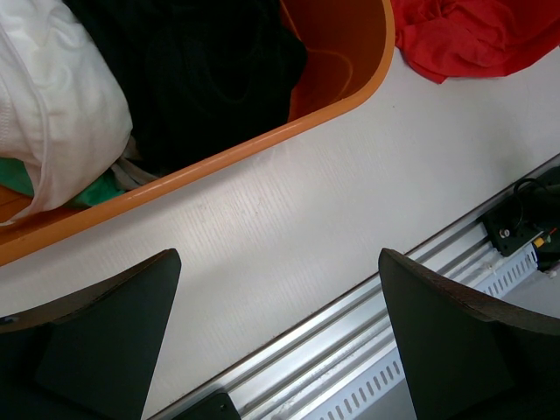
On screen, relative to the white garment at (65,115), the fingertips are lower.
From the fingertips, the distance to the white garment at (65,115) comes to 0.163m.
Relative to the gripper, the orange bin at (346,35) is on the right.
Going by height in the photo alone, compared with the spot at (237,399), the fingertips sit higher.
